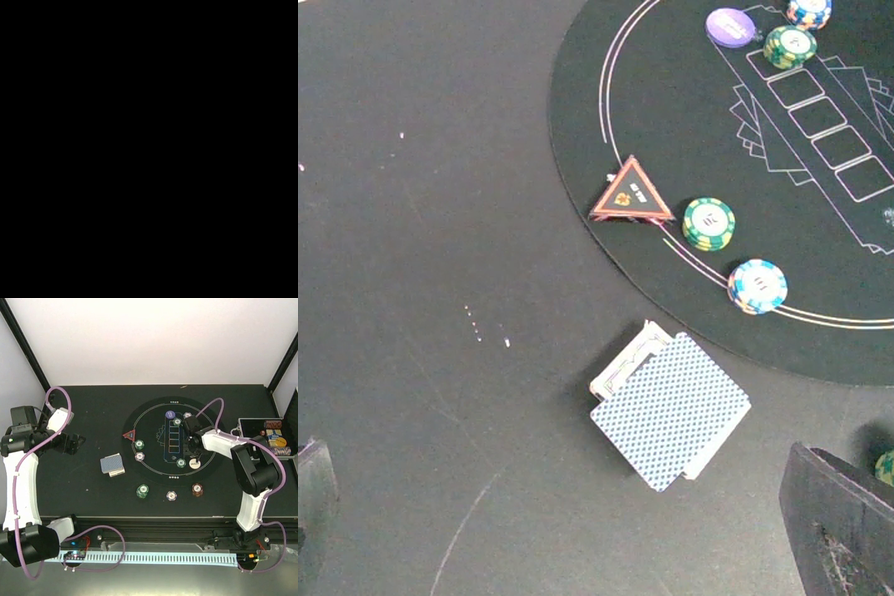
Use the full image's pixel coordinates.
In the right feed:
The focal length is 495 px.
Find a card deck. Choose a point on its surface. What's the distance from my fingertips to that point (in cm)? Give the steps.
Where the fingertips would meet: pixel (558, 475), depth: about 9.6 cm
Card deck: pixel (670, 421), depth: about 30.9 cm
Forward = object depth - fingertip depth = 30.9 - 9.6 = 21.3 cm
Right of the fingertips: about 7.1 cm
Down from the fingertips: about 4.0 cm
Distance = sqrt(forward^2 + right^2 + down^2) = sqrt(21.3^2 + 7.1^2 + 4.0^2) = 22.8 cm
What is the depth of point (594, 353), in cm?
35.9
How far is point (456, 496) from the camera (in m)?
0.32
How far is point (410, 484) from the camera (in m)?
0.32
